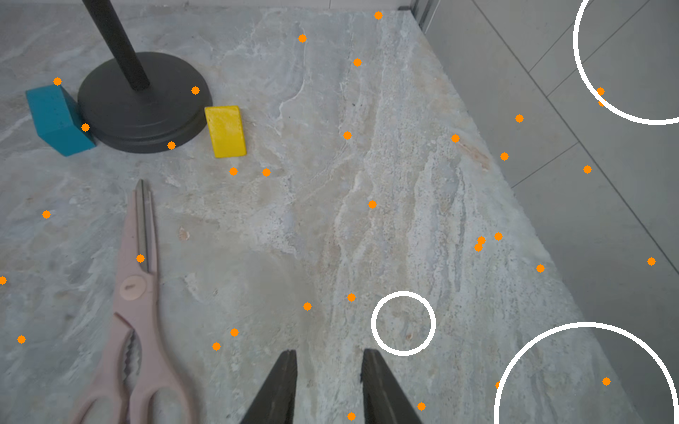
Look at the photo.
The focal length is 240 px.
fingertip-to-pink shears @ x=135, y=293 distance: 16.2 cm
